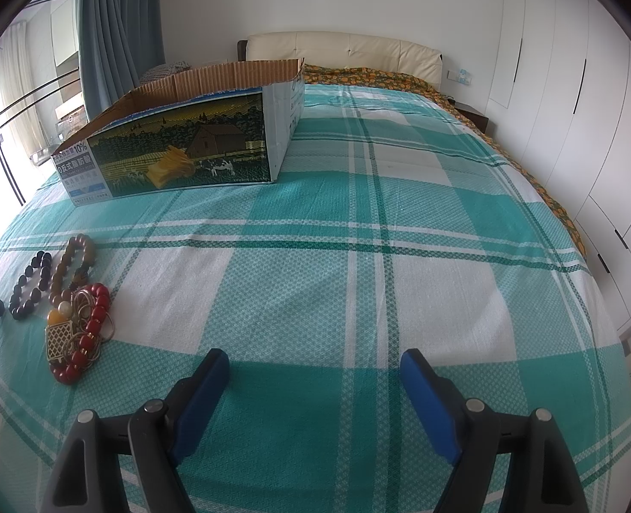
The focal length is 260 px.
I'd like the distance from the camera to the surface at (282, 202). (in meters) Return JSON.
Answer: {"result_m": 0.200}
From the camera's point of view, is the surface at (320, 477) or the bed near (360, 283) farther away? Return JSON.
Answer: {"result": "bed near (360, 283)"}
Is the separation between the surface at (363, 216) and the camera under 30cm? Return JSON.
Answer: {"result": true}
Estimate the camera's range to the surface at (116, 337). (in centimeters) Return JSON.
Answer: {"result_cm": 11.8}
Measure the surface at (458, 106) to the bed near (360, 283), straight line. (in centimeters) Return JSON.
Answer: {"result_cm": 258.7}
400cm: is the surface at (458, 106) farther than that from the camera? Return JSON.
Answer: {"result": false}
